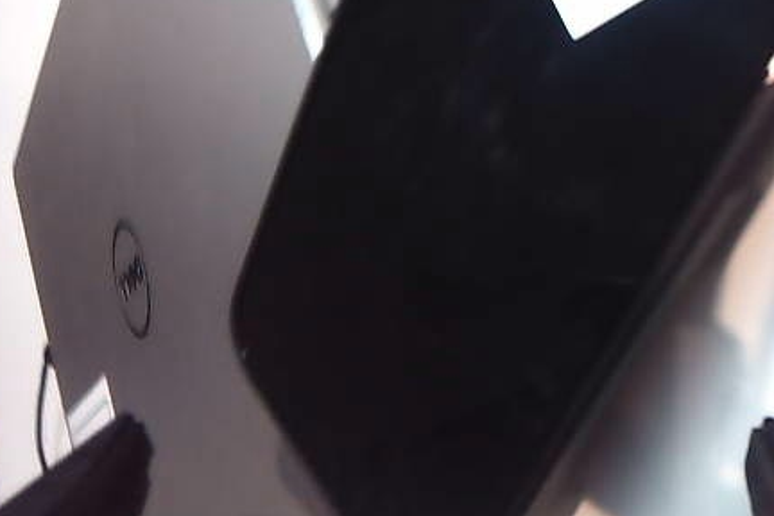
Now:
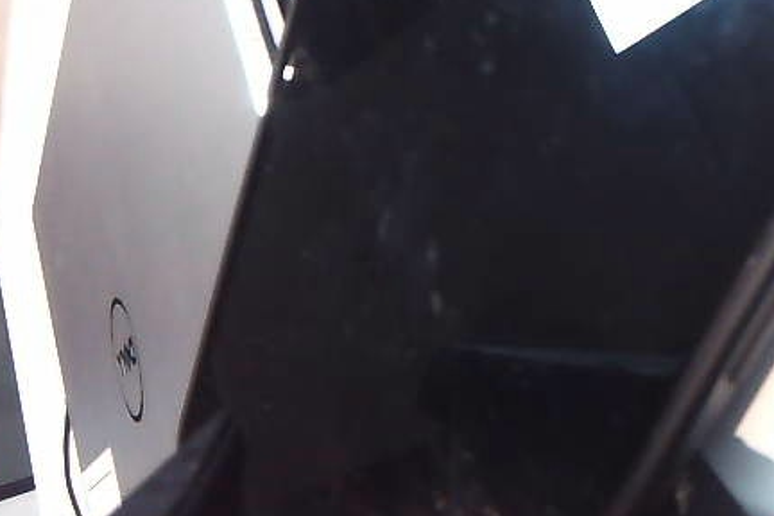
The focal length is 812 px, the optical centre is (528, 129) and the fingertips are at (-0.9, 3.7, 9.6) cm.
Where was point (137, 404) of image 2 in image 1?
[143, 319]
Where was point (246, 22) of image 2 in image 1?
out of view
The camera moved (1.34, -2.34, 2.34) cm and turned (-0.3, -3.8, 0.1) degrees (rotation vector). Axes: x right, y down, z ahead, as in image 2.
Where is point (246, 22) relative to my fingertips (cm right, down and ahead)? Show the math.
In image 1: out of view, so can't triangulate
Depth by eye: about 15.5 cm
Right of the camera = (x - centre x) * depth / focal length = (246 - 528) * 15.5 / 812 = -5.4 cm
Down from the camera = (y - centre y) * depth / focal length = (22 - 129) * 15.5 / 812 = -2.0 cm
From the fingertips = (right, down, depth) - fingertips = (-5.4, -2.0, 15.5) - (-0.9, 3.7, 9.6) = (-4.5, -5.7, 5.9) cm
Would closing now pinch that exact spot? no
